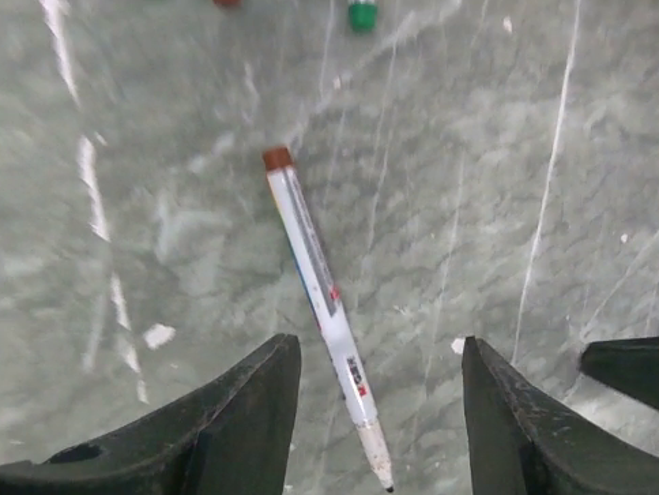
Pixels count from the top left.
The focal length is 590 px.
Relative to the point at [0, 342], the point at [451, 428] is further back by 4.6 centimeters.
